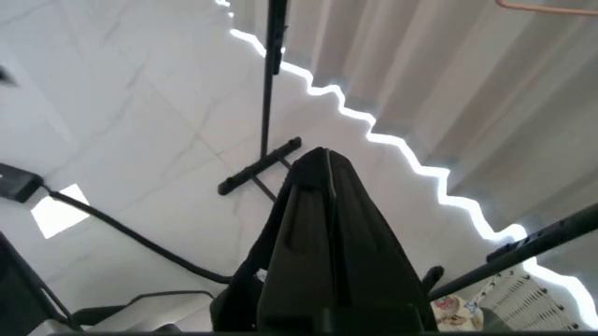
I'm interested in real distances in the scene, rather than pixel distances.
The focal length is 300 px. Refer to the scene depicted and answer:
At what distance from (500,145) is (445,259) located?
448 mm

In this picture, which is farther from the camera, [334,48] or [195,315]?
[334,48]

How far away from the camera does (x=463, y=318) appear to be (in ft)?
1.464

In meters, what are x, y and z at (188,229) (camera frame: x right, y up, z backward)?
(-0.371, -0.215, -1.019)

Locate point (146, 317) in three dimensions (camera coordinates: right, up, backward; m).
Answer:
(-0.326, -0.328, -0.640)

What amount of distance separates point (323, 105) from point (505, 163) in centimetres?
76.9

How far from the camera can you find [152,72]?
142.6cm

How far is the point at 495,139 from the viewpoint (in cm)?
105.0

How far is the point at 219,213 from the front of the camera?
42.18 inches

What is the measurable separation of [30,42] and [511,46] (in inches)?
77.16

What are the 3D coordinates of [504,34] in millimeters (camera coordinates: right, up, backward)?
(611, 390, -888)

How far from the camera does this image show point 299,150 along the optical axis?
1.269 m

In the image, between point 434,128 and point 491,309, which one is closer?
point 491,309

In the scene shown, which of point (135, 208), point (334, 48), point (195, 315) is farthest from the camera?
point (334, 48)

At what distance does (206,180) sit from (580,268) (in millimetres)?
1361

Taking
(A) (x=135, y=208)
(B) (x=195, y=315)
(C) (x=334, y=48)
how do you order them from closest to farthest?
1. (B) (x=195, y=315)
2. (A) (x=135, y=208)
3. (C) (x=334, y=48)

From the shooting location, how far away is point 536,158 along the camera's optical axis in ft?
3.183

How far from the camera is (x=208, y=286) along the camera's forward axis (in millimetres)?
922

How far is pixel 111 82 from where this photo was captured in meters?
1.328

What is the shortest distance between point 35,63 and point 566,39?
1949 mm

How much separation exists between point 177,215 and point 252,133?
0.462 metres

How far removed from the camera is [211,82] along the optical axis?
143.1cm

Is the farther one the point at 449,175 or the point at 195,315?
the point at 449,175
